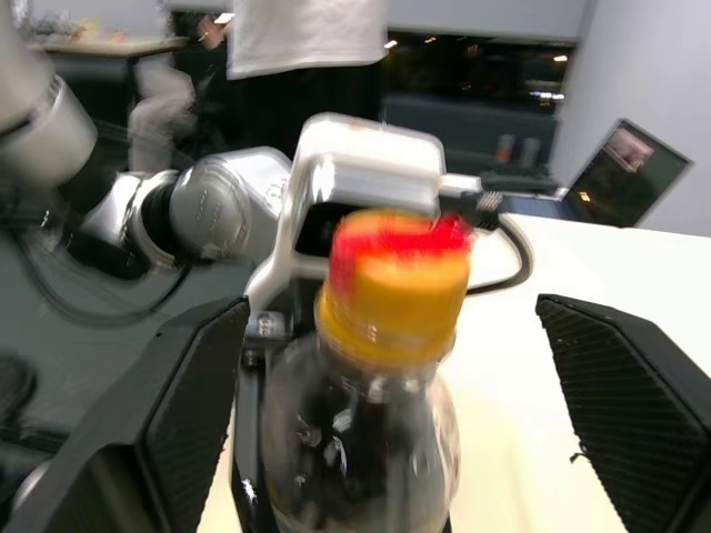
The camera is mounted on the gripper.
Depth to the cap located at column 390, row 289, please.
=> The distance from the camera to the cap located at column 390, row 289 is 7.8cm.
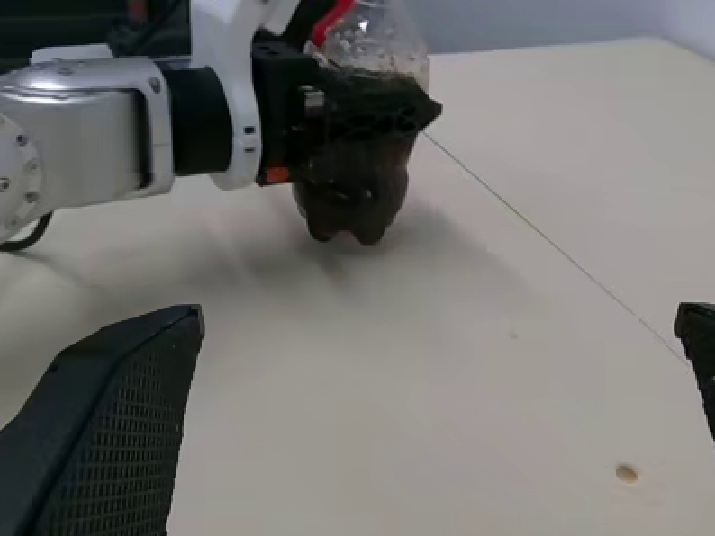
Depth to the point at column 425, row 216, please.
=> The distance from the camera to the point at column 425, row 216 is 43.9cm.
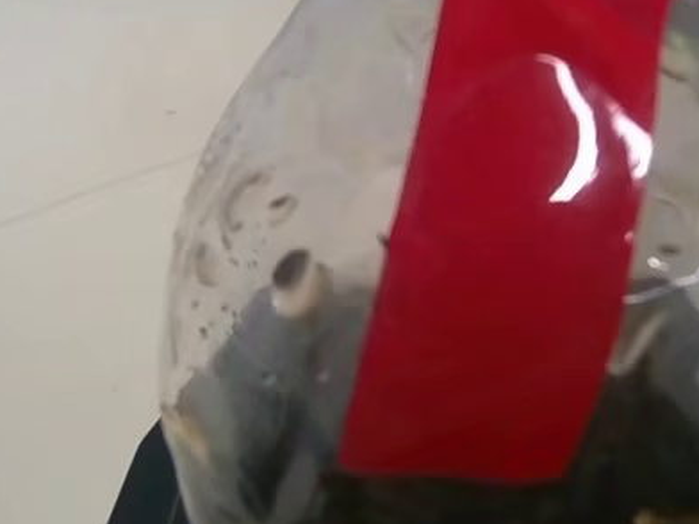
Depth to the point at column 143, row 166, please.
=> The distance from the camera to the point at column 143, row 166 is 31.4cm.
